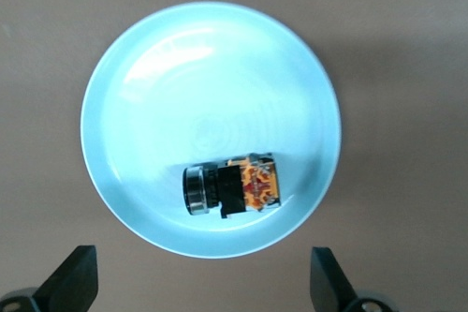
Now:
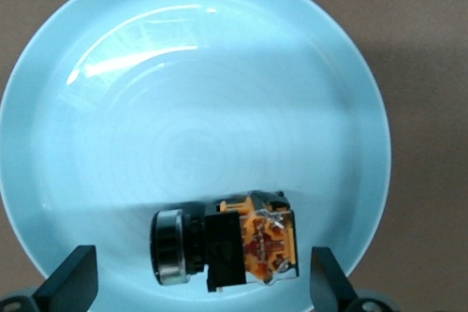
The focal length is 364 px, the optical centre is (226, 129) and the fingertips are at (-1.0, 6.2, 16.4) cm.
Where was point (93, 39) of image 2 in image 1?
[139, 55]
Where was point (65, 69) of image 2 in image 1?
[122, 76]
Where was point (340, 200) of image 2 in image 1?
[310, 157]
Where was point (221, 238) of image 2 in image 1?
[228, 182]
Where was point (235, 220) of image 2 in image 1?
[237, 170]
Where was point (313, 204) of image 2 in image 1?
[292, 161]
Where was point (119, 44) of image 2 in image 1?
[156, 56]
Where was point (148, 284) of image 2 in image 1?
[181, 218]
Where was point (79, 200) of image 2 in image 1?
[133, 165]
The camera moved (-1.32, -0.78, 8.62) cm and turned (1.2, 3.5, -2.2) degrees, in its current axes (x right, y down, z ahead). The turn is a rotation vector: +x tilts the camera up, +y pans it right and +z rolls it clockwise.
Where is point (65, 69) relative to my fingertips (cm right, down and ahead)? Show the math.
Match in image 1: (122, 76)
Lens distortion: small
With the camera's turn undone = (122, 76) rotated by (-1.2, -3.5, 2.2) degrees = (100, 78)
Disparity in x = 100 - 65 = 35 px
Pixels from centre = 100 - 226 = -126 px
Depth = (focal length * move right - pixels from centre * move ahead) / disparity = (364 * (-1.32) - (-126) * 8.62) / 35 = (-480.48 - (-1086.12)) / 35 = 605.64 / 35 = 17.3 cm
Right of the camera = (x - centre x) * depth / focal length = (65 - 226) * 17.3 / 364 = -7.7 cm
Down from the camera = (y - centre y) * depth / focal length = (69 - 129) * 17.3 / 364 = -2.9 cm
From the fingertips = (right, down, depth) - fingertips = (-7.7, -2.9, 17.3) - (-1.0, 6.2, 16.4) = (-6.7, -9.1, 0.9) cm
If I closed now, would that point be between the fingertips? no
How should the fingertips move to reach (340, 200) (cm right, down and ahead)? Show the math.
Match in image 1: (310, 157)
Lens distortion: small
With the camera's turn undone = (310, 157) rotated by (-1.2, -3.5, 2.2) degrees = (286, 167)
Disparity in x = 286 - 340 = -54 px
Pixels from centre = 286 - 226 = 60 px
Depth = (focal length * move right - pixels from centre * move ahead) / disparity = (364 * (-1.32) - 60 * 8.62) / (-54) = (-480.48 - 517.2) / (-54) = -997.68 / (-54) = 18.5 cm
Right of the camera = (x - centre x) * depth / focal length = (340 - 226) * 18.5 / 364 = 5.8 cm
Down from the camera = (y - centre y) * depth / focal length = (200 - 129) * 18.5 / 364 = 3.6 cm
From the fingertips = (right, down, depth) - fingertips = (5.8, 3.6, 18.5) - (-1.0, 6.2, 16.4) = (6.8, -2.6, 2.1) cm
If I closed now, would that point be between the fingertips? no
